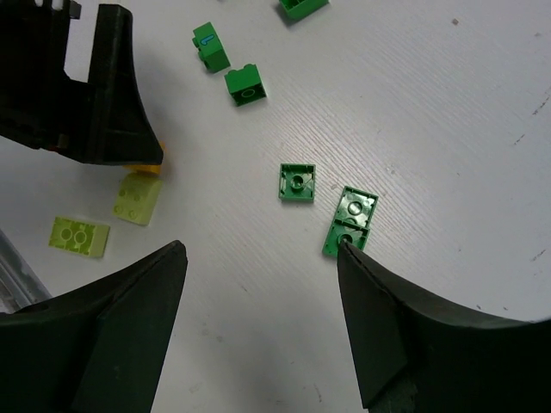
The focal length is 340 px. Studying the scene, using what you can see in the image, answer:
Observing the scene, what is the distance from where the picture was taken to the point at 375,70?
0.326 meters

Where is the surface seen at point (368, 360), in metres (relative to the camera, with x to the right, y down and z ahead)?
(0.028, 0.044, 0.100)

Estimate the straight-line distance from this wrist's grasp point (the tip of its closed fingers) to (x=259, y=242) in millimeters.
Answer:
176

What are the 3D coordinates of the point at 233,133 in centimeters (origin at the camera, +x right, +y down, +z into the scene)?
(-4.2, -7.8, 33.9)

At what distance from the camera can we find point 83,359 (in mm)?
71

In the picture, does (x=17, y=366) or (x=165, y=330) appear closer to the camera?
(x=17, y=366)

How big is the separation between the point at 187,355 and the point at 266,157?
207 mm

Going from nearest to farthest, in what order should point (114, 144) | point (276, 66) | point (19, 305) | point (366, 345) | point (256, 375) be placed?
point (366, 345)
point (114, 144)
point (256, 375)
point (276, 66)
point (19, 305)

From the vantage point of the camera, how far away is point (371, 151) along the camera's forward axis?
31.9 cm

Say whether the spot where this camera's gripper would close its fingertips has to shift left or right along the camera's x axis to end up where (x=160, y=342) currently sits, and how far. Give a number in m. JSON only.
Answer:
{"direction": "left", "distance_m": 0.034}

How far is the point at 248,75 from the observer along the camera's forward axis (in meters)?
0.310

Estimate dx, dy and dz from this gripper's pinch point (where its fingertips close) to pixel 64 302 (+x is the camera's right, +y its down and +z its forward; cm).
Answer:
(-4.5, 0.5, -6.9)

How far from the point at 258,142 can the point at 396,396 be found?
28.3cm

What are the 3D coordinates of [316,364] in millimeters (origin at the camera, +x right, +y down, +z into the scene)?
(37, 139, 306)

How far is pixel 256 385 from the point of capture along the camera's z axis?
1.022ft

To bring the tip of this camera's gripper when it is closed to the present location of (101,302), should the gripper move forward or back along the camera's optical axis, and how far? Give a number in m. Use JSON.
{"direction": "back", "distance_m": 0.068}

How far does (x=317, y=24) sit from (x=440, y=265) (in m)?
0.263

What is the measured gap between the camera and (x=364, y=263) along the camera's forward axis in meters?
0.115

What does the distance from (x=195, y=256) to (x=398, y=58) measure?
0.276 metres

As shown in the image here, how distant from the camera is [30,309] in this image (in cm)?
7.6

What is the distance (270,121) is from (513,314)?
281 millimetres

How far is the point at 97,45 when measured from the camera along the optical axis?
0.210 m

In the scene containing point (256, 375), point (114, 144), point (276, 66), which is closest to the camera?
point (114, 144)

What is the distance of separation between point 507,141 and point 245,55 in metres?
0.264

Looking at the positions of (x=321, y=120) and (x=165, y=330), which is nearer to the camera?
(x=165, y=330)

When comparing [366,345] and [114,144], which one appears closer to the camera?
[366,345]

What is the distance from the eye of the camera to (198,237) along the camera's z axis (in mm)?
333
